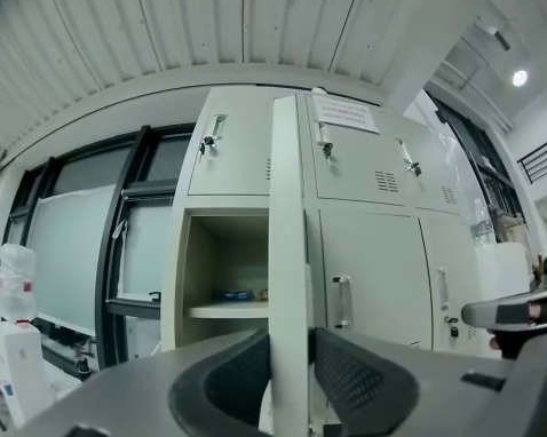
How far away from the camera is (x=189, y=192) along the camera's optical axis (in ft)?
1.240

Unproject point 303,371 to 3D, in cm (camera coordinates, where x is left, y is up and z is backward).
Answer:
(-1.7, -9.3, -8.1)

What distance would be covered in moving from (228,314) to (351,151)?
522 mm

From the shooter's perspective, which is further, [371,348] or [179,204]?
[179,204]

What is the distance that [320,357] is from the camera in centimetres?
8.2

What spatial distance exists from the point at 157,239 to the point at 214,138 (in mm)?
1016

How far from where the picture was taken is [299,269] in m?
0.102

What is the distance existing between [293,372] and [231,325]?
25.64 inches

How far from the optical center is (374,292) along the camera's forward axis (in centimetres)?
30.9

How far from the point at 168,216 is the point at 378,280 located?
52.42 inches

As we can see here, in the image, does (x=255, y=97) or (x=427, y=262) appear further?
(x=255, y=97)

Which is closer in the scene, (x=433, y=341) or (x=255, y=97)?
(x=433, y=341)

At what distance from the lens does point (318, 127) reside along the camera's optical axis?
0.480m

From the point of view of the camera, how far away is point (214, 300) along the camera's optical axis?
574 millimetres

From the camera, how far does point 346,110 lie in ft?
1.755

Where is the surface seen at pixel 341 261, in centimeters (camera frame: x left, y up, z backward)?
(-14.0, -8.7, -33.2)

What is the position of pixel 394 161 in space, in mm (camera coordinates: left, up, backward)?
(-366, 187, -461)

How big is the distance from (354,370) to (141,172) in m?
1.844

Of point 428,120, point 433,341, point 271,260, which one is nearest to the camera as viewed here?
point 271,260

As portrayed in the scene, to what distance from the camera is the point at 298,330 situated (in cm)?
8.9

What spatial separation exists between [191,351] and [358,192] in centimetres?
43.9

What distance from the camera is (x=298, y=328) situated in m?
0.089

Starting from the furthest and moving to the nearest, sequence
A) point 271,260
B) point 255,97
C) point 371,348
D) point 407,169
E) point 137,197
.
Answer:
point 137,197, point 255,97, point 407,169, point 271,260, point 371,348
